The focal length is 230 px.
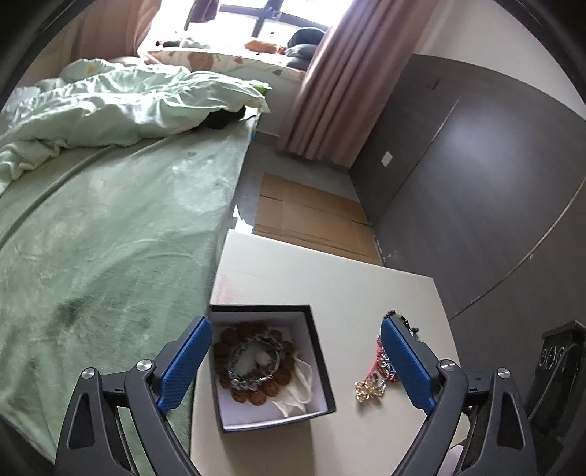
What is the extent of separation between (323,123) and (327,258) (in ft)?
4.302

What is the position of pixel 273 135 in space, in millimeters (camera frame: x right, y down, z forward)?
(-164, -896, 1523)

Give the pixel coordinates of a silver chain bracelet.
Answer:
[234, 373]

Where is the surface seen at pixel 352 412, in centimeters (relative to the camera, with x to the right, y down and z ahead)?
(6.9, 18.9, 21.7)

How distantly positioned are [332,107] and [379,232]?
87.0cm

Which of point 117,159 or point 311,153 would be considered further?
point 311,153

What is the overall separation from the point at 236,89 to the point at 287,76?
37.17 inches

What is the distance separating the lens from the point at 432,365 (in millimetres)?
66

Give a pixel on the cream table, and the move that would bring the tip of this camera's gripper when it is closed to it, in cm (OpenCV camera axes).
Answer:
(329, 278), offset (5.4, 0.2, 21.4)

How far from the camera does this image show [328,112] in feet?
4.139

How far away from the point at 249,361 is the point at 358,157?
170.9 centimetres

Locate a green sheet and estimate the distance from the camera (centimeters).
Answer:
[110,227], 24.9 centimeters

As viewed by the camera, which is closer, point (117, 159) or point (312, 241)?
point (117, 159)

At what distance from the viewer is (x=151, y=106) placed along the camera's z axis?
40.1 cm

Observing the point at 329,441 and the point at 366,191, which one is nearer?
the point at 329,441

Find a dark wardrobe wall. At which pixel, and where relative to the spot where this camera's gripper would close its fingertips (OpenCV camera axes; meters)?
(475,183), offset (0.695, -0.309, 0.497)

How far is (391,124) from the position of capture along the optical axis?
121.0 centimetres

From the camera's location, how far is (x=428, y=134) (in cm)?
89.3

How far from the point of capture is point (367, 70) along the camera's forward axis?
1.024m

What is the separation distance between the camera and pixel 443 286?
73.5 cm

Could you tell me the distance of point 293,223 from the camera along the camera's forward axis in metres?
1.097

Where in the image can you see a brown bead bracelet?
[284, 376]

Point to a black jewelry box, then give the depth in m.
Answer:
(319,366), 0.196 m
